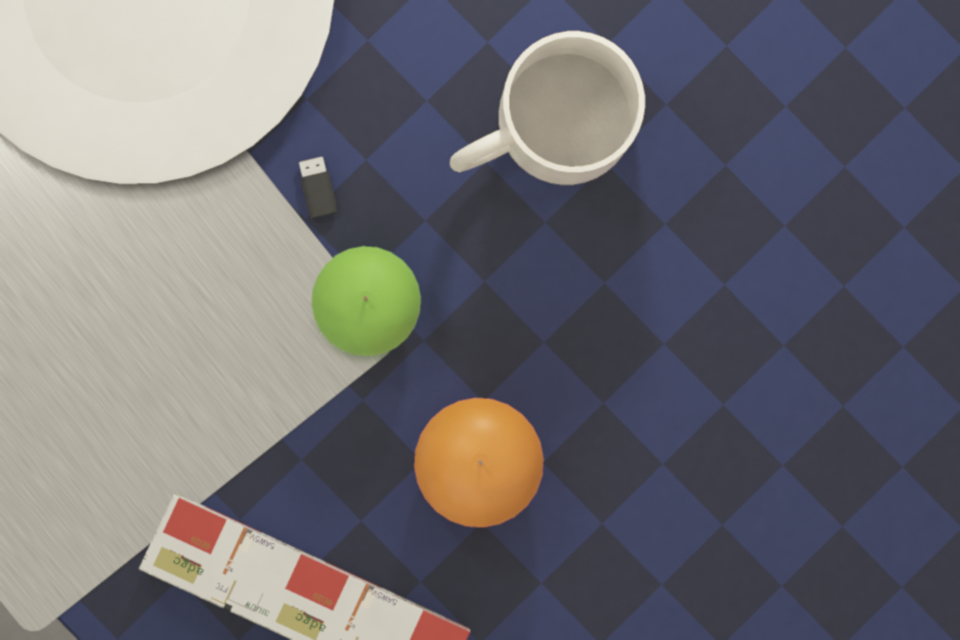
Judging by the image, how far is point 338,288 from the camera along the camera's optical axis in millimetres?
1887

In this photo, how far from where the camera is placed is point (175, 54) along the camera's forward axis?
1.941 m

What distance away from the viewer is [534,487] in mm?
1893

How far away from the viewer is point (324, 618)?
6.208 feet

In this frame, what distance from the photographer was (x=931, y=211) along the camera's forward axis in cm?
195.4

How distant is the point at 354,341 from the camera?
1.892 meters

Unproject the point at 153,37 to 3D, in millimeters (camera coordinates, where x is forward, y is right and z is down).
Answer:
(1942, -191, -166)

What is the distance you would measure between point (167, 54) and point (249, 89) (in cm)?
5.4

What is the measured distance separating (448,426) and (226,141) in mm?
213

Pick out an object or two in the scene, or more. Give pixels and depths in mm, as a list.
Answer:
- box (280, 582): 1892 mm
- plug (317, 188): 1936 mm

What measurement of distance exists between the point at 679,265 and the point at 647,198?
44 millimetres

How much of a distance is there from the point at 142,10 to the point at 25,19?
0.069 metres

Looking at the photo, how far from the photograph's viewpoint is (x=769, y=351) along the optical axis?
6.392ft

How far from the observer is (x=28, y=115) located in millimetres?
1926

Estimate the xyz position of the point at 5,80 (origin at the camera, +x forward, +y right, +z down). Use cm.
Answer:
(192.8, -27.6, -13.9)
